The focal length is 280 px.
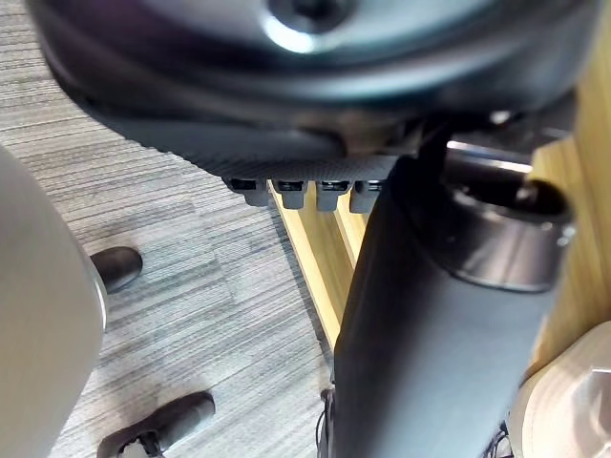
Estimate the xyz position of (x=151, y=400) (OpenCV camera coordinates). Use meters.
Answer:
(-0.288, 0.274, 0.494)

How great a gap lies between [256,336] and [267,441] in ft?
0.72

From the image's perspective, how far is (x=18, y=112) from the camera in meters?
0.42

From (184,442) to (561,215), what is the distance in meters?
0.66

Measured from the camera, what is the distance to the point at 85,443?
44.6 cm

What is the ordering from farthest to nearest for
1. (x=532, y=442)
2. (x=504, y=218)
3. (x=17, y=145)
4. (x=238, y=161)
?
(x=17, y=145)
(x=532, y=442)
(x=238, y=161)
(x=504, y=218)

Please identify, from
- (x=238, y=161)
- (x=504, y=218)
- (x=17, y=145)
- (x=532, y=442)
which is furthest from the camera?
(x=17, y=145)

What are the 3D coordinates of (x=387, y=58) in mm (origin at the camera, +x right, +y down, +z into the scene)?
(10, -25, 39)

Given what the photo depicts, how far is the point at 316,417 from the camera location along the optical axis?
64.1 cm

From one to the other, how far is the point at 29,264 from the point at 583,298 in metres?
0.47

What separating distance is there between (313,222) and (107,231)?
13.57 inches

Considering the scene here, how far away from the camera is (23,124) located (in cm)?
42.3

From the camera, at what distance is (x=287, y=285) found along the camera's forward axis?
0.62 m

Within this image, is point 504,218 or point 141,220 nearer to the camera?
point 504,218

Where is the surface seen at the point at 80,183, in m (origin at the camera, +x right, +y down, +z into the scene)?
(-0.379, -0.095, 0.456)

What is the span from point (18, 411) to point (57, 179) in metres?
0.43

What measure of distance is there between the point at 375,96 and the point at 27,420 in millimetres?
225

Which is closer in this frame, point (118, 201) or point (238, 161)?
point (238, 161)

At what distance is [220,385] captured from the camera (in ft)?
1.80

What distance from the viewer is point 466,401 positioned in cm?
4.4

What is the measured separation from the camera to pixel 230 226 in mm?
566

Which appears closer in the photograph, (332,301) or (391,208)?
(391,208)

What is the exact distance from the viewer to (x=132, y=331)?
1.590ft
